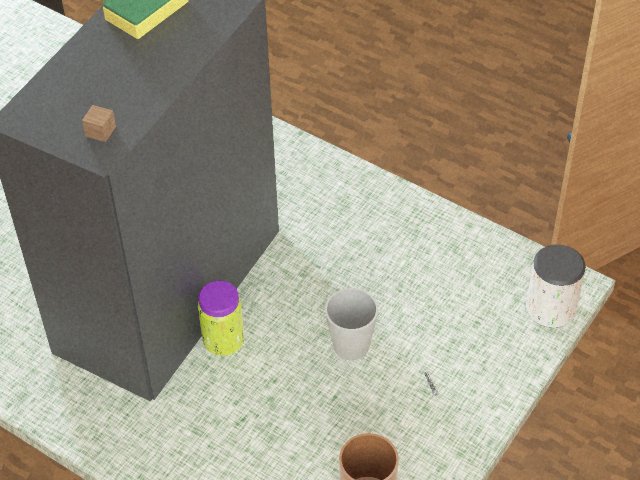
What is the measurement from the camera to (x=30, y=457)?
2.75 meters

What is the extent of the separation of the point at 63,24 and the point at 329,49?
3.777ft

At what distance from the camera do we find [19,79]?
2.35m

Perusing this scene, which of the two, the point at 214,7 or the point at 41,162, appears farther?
the point at 214,7

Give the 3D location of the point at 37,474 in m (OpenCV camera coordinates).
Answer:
(-0.561, 0.465, 2.722)

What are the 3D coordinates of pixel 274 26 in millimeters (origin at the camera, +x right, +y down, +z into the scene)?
(-117, -551, 3539)

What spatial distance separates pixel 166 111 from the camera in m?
1.64

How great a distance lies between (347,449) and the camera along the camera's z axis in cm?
177.2

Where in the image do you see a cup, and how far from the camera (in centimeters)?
(351, 316), 198.5 centimeters

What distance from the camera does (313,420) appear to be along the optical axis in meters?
1.92

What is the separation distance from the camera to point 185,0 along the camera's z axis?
1749 millimetres

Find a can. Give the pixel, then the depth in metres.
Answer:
[555, 285], 1.927 metres

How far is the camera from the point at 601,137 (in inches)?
104.04

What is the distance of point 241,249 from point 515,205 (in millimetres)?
1262

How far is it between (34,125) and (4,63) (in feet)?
2.63

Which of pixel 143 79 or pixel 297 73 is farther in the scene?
pixel 297 73

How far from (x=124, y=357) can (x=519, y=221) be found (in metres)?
1.45

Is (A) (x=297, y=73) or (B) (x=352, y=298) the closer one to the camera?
(B) (x=352, y=298)

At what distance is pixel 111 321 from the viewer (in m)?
1.82
